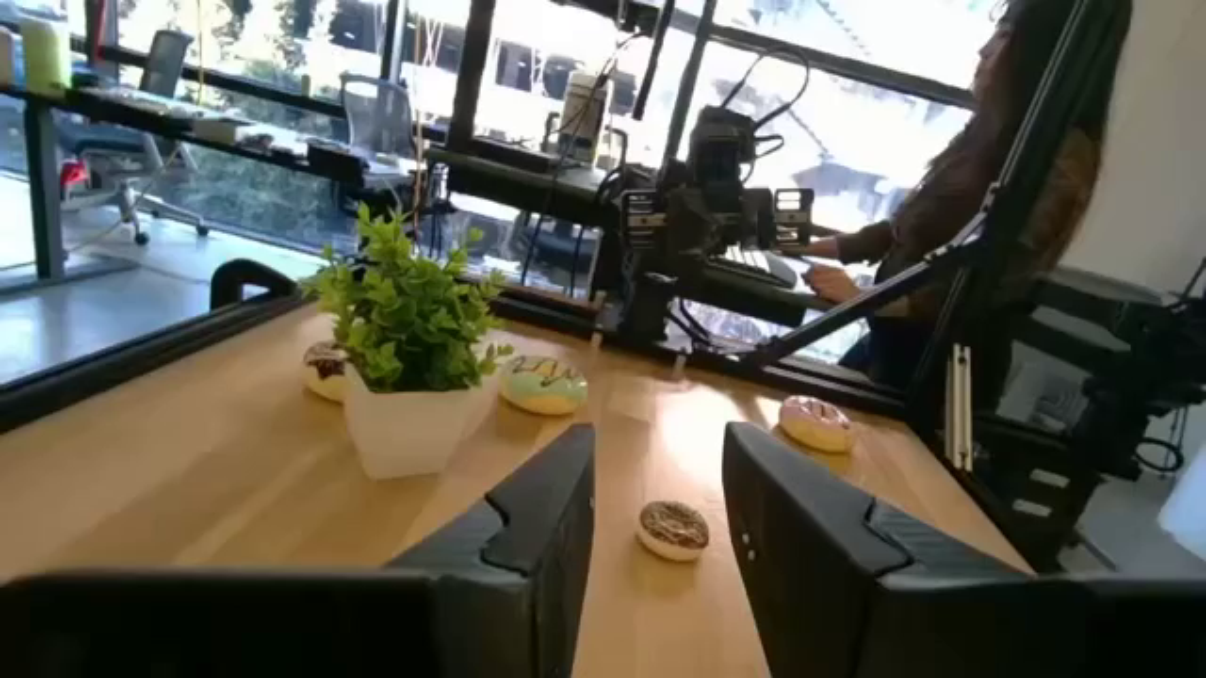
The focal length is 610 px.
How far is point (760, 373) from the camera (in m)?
0.774
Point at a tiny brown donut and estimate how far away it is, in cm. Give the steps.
Position in the image: (671, 526)
Edge pixels: (637, 531), (707, 531)
Size in pixels = 707 - 637 = 70 px
Actual size ≈ 5.1 cm
Distance from the camera = focal length × actual size / size in pixels = 610 × 5.1 / 70 = 44.4 cm
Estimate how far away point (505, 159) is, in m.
1.195
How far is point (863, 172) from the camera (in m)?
2.898
